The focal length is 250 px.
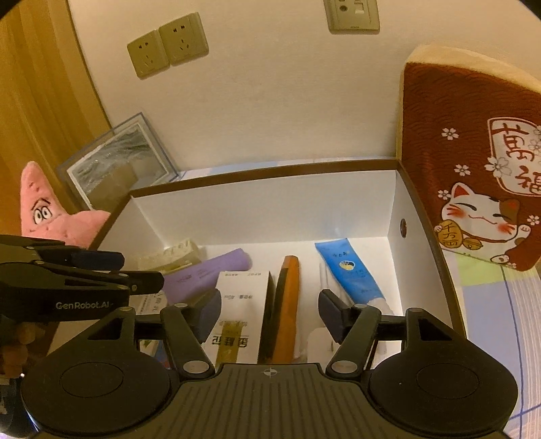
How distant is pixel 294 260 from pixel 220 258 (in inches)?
3.57

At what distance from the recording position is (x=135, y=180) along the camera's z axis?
47.5 centimetres

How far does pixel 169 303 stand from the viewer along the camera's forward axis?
27.8 cm

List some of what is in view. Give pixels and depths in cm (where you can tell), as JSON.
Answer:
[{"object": "pink starfish plush", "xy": [44, 213]}, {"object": "purple tube", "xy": [210, 272], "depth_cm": 29.4}, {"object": "blue tube", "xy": [347, 270], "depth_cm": 26.8}, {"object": "brown-rimmed white box", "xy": [271, 209], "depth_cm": 30.0}, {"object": "red lucky-cat cushion", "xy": [480, 162], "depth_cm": 17.9}]

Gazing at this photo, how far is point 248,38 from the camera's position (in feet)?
1.103

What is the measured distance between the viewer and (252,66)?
1.224 ft

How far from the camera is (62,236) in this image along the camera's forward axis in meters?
0.286

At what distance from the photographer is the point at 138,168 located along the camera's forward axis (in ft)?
1.554

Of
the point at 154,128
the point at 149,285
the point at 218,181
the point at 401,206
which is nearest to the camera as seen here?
the point at 149,285

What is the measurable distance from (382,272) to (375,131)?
28.2cm

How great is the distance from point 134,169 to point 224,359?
43.4cm

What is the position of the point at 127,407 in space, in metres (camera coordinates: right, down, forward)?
(-0.030, 0.037, 0.038)

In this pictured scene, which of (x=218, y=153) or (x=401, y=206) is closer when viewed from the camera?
(x=401, y=206)

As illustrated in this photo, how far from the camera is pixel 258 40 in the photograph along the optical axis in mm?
337

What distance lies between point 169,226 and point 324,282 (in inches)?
9.01

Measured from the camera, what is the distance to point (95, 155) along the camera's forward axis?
0.408 m

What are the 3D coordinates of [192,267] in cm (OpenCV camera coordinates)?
(-9.5, 4.3, 30.2)

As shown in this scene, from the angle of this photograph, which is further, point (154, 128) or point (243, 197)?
point (154, 128)
